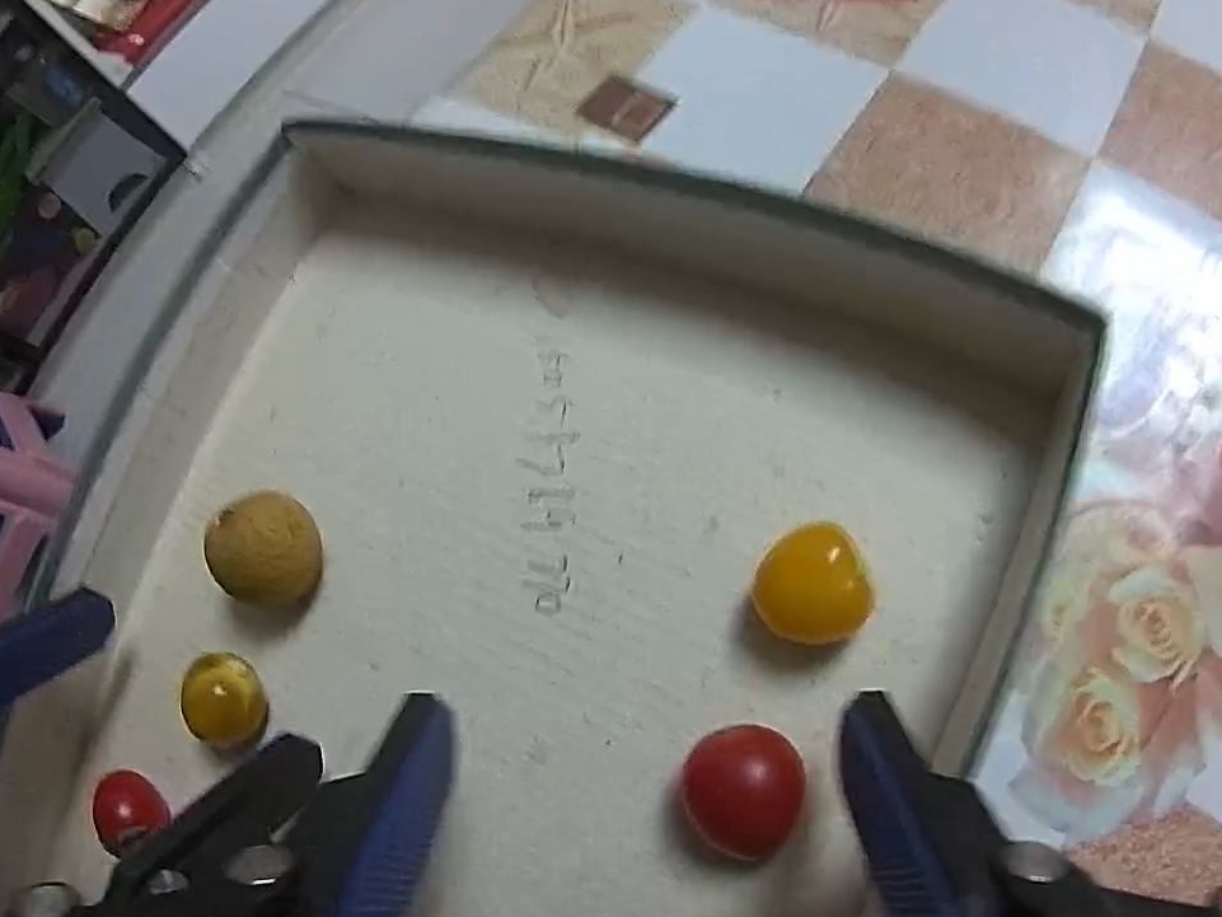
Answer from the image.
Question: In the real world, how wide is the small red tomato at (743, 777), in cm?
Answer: 2.2 cm

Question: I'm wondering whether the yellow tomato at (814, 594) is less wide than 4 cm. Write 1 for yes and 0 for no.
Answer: 1

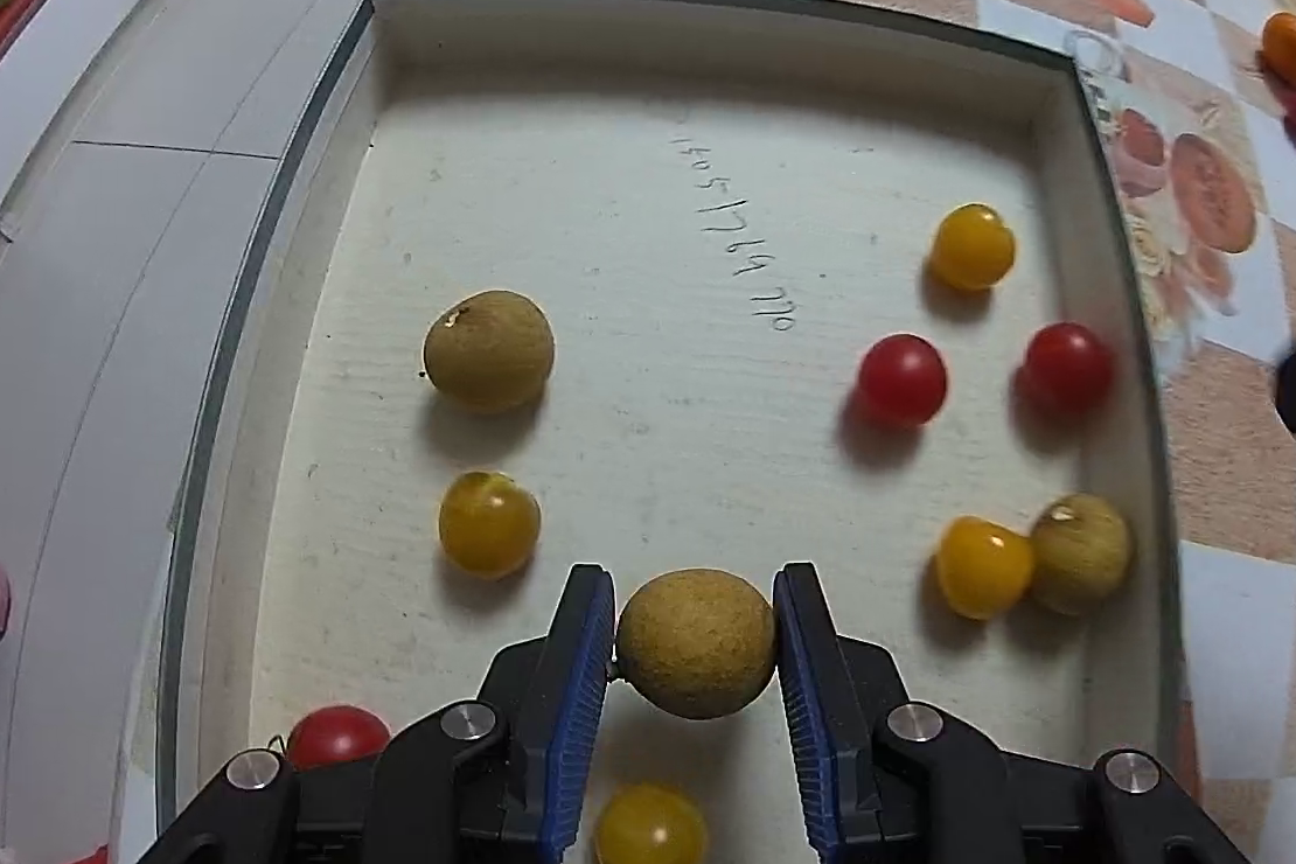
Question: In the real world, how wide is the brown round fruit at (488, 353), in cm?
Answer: 2.8 cm

